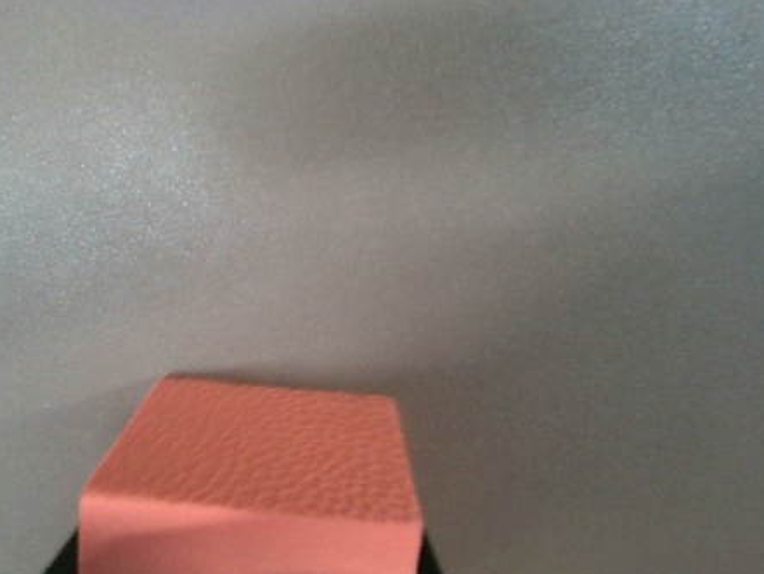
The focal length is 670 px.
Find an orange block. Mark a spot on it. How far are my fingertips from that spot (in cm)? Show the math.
Where the fingertips would meet: at (252, 565), depth ~ 16.4 cm
Orange block: at (252, 524), depth ~ 11.8 cm
Forward = object depth - fingertip depth = 11.8 - 16.4 = -4.6 cm
Right of the fingertips ~ 0.3 cm
Down from the fingertips ~ -2.5 cm
Straight-line distance = sqrt(forward**2 + right**2 + down**2) = sqrt((-4.6)**2 + 0.3**2 + (-2.5)**2) = 5.2 cm
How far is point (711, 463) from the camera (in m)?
0.170
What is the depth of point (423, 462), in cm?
17.5
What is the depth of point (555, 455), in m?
0.172
